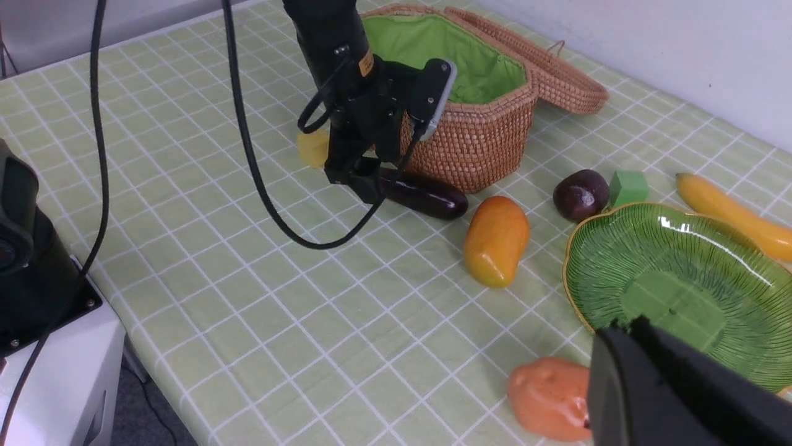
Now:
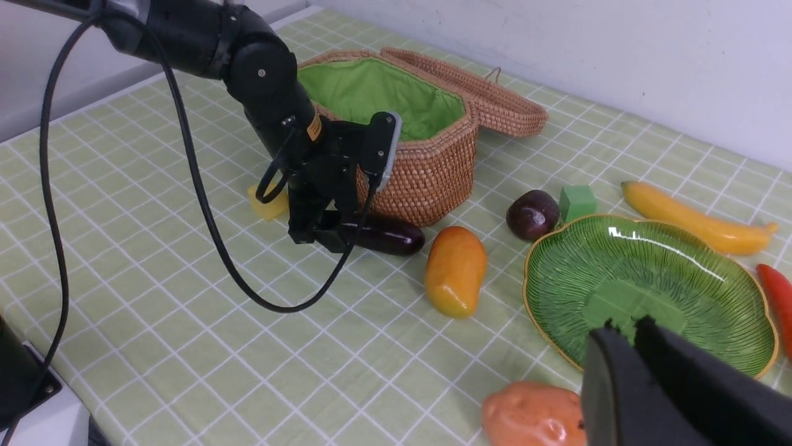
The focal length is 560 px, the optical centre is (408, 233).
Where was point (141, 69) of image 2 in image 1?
[201, 4]
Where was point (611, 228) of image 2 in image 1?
[661, 218]
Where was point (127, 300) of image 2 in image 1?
[171, 228]
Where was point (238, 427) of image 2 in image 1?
[268, 363]
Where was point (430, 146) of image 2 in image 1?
[486, 111]
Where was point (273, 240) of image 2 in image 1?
[317, 188]
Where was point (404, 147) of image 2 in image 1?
[460, 109]
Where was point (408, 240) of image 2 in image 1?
[451, 204]
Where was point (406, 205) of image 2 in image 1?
[453, 169]
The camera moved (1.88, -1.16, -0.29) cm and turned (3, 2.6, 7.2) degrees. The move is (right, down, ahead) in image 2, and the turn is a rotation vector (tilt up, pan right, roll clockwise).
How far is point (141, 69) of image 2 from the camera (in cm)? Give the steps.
In image 1: (201, 4)
Lens distortion: small
Without the rotation = (201, 4) rotated by (-3, -2.6, -7.2) degrees = (150, 63)
Shift in x = 150 − 141 = 9 px, too small to triangulate
Depth by eye ≈ 103.7 cm
